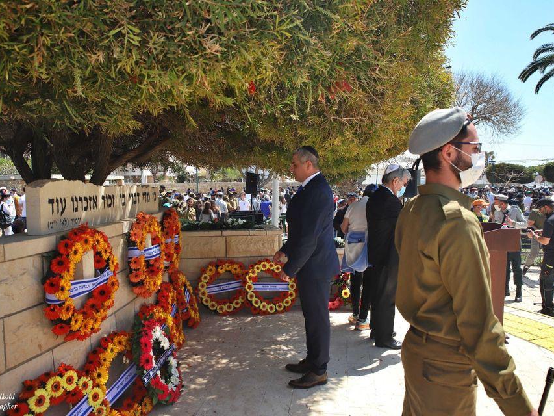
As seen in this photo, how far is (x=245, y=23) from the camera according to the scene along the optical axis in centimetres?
242

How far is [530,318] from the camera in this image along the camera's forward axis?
6.18m

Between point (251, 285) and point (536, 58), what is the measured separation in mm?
20441

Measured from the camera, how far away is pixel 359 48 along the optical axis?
3498 millimetres

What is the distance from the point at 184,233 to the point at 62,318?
12.5ft

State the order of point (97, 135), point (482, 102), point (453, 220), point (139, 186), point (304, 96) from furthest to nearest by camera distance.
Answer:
point (482, 102) → point (97, 135) → point (139, 186) → point (304, 96) → point (453, 220)

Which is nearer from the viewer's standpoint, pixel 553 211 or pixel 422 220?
pixel 422 220

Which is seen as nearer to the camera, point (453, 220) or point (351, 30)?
point (453, 220)

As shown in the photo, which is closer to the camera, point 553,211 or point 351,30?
point 351,30

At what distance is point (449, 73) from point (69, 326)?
22.3 ft

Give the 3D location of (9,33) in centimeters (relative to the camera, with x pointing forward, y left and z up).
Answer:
(214, 133, 87)

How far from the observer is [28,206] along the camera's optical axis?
8.97 feet

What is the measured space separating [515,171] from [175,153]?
4742 cm

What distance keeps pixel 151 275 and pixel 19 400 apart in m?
1.62

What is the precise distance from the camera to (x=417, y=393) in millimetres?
1903

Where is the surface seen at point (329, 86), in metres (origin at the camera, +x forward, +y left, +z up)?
(3.60, -0.45, 1.03)

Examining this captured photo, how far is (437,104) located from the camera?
6.92 metres

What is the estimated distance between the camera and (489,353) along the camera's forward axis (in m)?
1.60

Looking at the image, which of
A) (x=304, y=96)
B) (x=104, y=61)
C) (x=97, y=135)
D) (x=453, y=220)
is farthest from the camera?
(x=97, y=135)

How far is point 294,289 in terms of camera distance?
6454mm

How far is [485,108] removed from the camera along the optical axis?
27101 mm

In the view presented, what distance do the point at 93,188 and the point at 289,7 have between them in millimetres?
2154

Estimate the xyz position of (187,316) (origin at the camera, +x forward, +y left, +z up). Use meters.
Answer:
(5.44, 1.14, -1.39)
